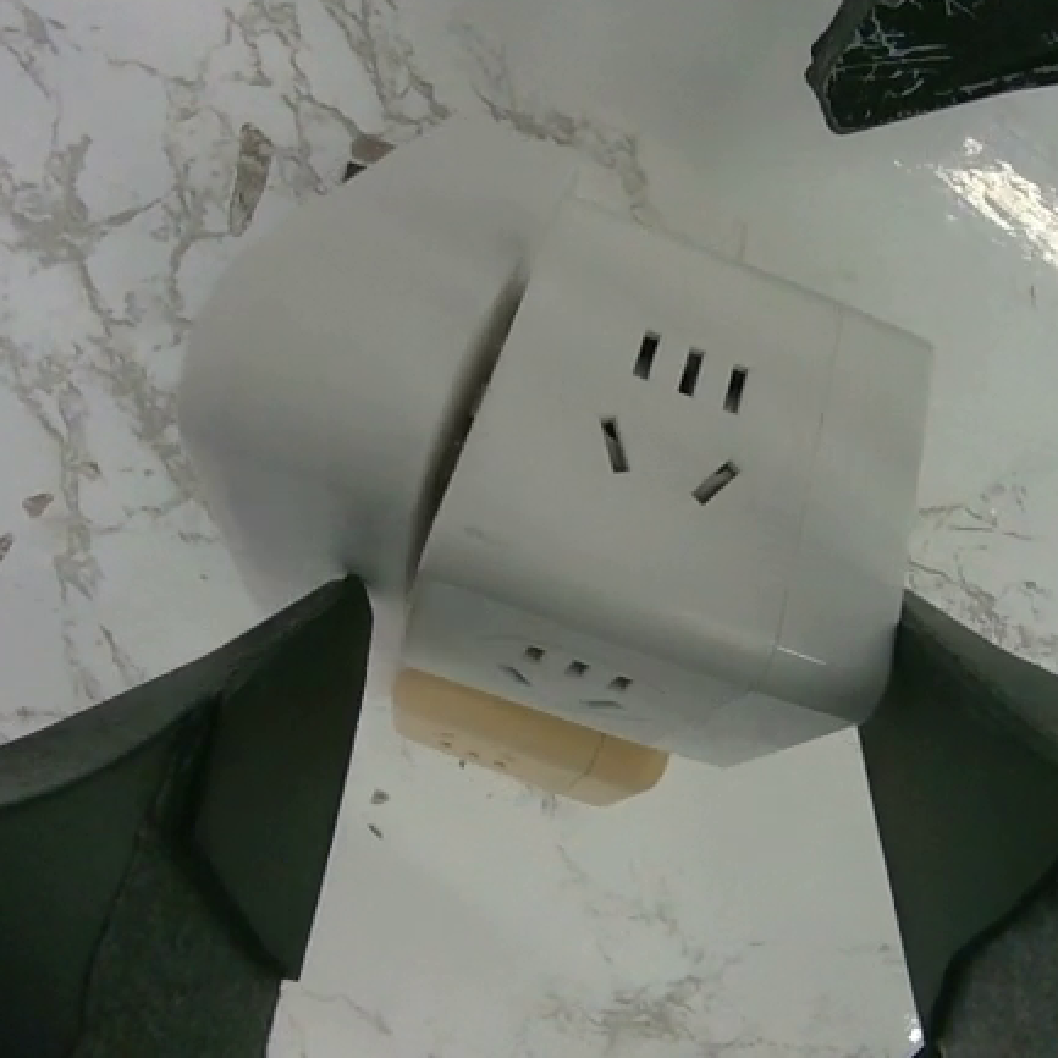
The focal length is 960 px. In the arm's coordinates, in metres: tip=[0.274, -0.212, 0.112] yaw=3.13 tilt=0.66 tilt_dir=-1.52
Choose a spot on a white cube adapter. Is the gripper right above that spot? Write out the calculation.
White cube adapter: at (619, 458)
Going straight down, the gripper lands at: (604, 595)
Offset right in the picture ≈ 0.003 m
Offset up in the picture ≈ 0.026 m
Picture right, in the arm's axes = (cos(yaw), sin(yaw)) = (cos(3.13), sin(3.13)) = (-1.000, 0.012)
Picture up, in the arm's axes = (-sin(yaw), cos(yaw)) = (-0.012, -1.000)
Move = offset right × picture right + offset up × picture up = 0.003 × (-1.000, 0.012) + 0.026 × (-0.012, -1.000) = (-0.003, -0.026) m
Target = tip + move = (0.274, -0.212) + (-0.003, -0.026) = (0.271, -0.238) m
Distance to move = √((-0.003)² + (-0.026)²) = 0.026 m
Lined up (within 0.02 m)? 0.026 ≥ 0.02, so no
